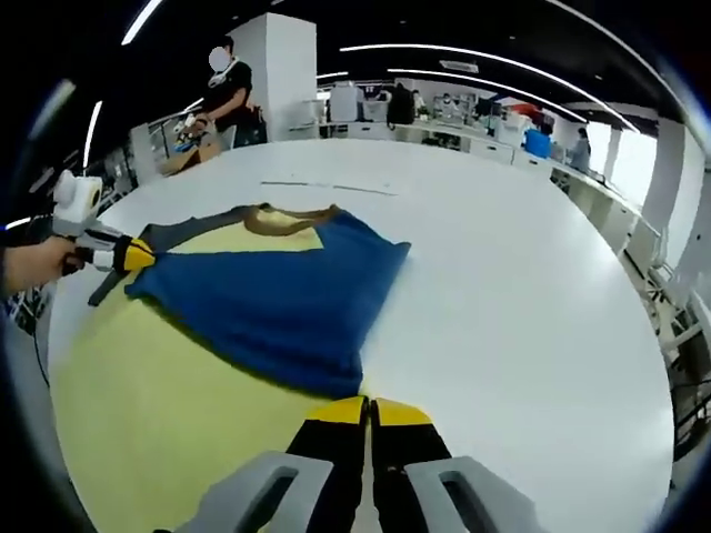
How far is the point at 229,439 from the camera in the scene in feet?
0.31

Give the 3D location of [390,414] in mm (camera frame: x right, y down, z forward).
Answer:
(11, 53, 88)

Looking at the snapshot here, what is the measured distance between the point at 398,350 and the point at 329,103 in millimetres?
2579

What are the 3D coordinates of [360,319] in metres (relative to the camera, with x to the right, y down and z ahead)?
(-0.003, 0.021, 0.157)

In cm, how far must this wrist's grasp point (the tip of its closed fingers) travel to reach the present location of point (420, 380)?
2.2

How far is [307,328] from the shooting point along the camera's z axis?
0.15 meters

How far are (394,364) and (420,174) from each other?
400 millimetres

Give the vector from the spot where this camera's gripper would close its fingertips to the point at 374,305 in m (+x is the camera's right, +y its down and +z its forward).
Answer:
(-0.004, -0.042, 0.041)

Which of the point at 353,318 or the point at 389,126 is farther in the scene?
the point at 389,126

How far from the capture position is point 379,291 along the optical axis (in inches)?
7.01

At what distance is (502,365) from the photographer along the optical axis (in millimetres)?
131

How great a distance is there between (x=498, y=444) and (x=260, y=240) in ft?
0.91

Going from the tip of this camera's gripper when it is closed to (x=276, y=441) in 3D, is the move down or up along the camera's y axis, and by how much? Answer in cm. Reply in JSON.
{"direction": "down", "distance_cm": 2.6}

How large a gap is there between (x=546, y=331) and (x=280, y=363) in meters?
0.20

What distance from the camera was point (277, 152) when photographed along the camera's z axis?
2.215ft

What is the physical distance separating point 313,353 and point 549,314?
7.61 inches

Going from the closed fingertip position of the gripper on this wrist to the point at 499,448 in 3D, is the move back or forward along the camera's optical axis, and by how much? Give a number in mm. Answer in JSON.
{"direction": "back", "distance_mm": 37}

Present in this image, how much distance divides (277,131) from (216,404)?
293.4 centimetres

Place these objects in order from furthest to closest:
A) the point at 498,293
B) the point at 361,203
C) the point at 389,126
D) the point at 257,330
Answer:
the point at 389,126, the point at 361,203, the point at 498,293, the point at 257,330

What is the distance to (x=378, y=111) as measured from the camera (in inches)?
68.90

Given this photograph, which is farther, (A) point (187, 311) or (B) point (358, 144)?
(B) point (358, 144)

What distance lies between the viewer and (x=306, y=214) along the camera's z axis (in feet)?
0.92

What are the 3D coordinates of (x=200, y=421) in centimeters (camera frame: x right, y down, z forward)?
(-9.9, 8.1, 9.9)

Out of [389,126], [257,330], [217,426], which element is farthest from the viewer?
[389,126]

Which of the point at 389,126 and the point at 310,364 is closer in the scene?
the point at 310,364

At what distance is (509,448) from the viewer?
8.9 centimetres

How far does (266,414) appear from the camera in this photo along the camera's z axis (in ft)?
0.36
